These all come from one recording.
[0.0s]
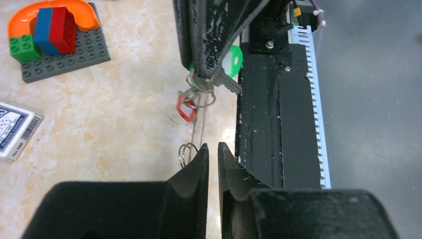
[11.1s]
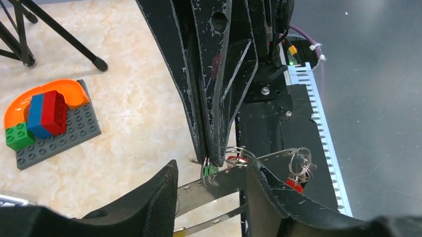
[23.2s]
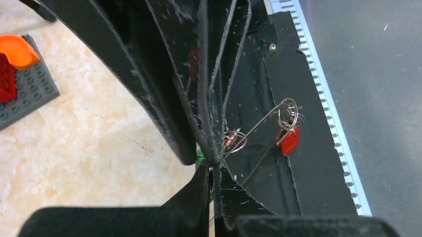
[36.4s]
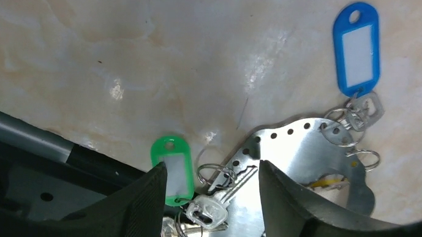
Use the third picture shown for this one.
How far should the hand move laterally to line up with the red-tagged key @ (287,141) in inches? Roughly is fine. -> right: 3 inches
